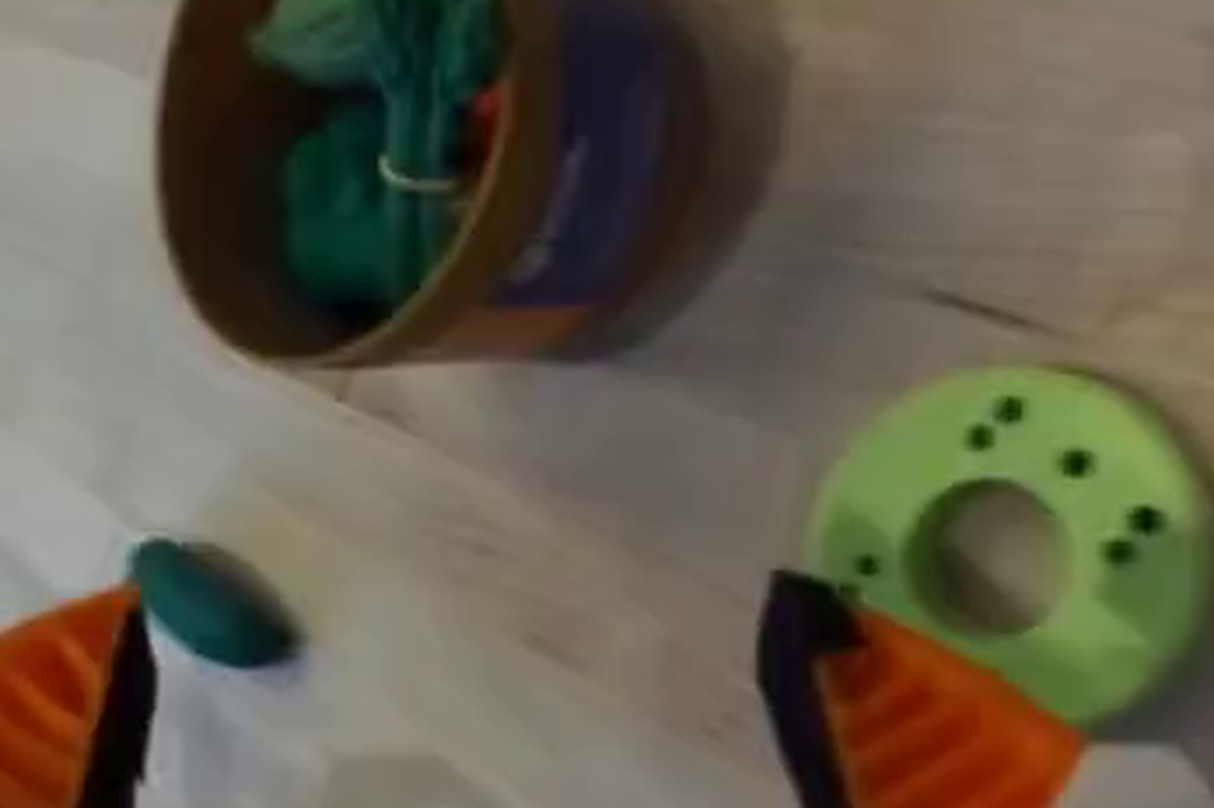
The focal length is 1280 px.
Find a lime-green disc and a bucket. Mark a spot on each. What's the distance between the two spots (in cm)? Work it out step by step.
Lime-green disc: pixel (1037, 428), depth ≈ 28.4 cm
Bucket: pixel (579, 194), depth ≈ 30.9 cm
Gap in the image plane ≈ 11.5 cm
Depth gap = 30.9 − 28.4 = 2.5 cm
Straight-line distance = √(gap in the image plane² + depth gap²) = √(11.5² + 2.5²) = 11.8 cm
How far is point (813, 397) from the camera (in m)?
0.341
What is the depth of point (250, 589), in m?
0.505
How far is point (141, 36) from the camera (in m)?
0.546
